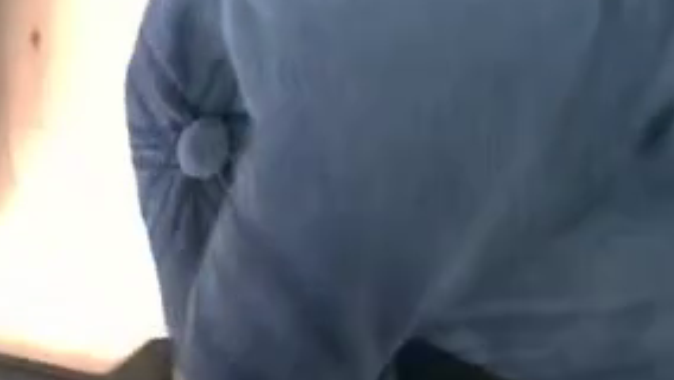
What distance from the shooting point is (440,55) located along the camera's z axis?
118mm

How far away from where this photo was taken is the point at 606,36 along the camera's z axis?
130 mm

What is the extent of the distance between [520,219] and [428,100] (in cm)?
2.4

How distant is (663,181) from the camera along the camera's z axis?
0.451 feet

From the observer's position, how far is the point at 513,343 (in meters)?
0.126

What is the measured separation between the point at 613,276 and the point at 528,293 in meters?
0.017

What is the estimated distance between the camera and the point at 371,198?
109mm

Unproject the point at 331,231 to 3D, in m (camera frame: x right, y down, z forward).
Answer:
(-0.001, 0.006, 0.106)

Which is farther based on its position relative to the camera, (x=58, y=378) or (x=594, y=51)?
(x=58, y=378)

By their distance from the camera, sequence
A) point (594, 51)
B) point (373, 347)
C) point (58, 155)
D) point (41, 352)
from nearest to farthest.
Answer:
point (373, 347)
point (594, 51)
point (58, 155)
point (41, 352)

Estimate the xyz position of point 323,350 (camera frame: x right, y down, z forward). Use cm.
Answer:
(-0.2, 2.1, 10.2)

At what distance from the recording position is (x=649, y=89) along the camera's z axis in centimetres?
13.5

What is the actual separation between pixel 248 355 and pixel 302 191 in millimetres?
23

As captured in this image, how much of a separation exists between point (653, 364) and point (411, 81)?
6.5 centimetres

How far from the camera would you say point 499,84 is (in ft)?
0.395

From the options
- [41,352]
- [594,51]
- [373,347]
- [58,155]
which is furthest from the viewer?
[41,352]

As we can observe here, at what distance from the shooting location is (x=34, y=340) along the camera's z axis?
1.110 feet

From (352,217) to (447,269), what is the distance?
0.016 meters

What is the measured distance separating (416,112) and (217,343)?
44 millimetres

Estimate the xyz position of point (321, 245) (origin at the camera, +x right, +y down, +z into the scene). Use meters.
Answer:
(-0.002, 0.008, 0.105)

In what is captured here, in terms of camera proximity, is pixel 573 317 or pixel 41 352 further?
pixel 41 352

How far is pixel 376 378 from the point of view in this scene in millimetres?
105
